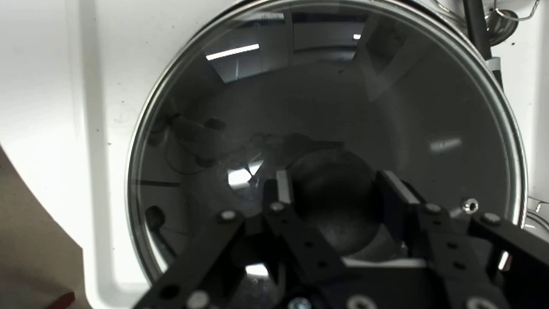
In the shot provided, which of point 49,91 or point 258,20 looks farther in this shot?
point 49,91

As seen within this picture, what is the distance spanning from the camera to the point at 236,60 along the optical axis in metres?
0.20

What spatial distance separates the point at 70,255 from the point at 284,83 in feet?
4.01

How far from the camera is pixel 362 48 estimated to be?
19.4 cm

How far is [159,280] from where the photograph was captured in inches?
3.42

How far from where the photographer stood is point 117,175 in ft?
1.05

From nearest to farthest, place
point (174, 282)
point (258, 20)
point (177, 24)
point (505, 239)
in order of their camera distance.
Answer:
point (174, 282) → point (505, 239) → point (258, 20) → point (177, 24)

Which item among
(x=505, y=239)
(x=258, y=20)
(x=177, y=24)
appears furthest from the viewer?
(x=177, y=24)

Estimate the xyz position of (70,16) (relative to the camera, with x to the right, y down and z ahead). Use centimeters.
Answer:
(-18.9, -12.8, 29.2)

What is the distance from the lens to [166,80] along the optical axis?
19.7cm

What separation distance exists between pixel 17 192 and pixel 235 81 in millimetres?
1242

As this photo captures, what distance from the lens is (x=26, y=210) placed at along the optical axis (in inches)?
42.82

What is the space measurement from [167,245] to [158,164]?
0.05m

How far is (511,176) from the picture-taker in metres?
0.19

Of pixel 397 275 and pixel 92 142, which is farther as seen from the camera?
pixel 92 142

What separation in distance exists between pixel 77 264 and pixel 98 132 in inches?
40.66

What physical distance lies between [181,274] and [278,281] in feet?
0.12

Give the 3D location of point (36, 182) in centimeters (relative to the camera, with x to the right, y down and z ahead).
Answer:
(-25.3, 2.9, 33.5)

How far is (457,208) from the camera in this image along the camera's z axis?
195 millimetres

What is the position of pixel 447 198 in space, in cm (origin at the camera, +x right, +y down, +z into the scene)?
(10.7, 2.6, 19.6)

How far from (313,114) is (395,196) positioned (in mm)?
77

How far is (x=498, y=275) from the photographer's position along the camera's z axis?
118 mm

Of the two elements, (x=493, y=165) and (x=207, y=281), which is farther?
(x=493, y=165)
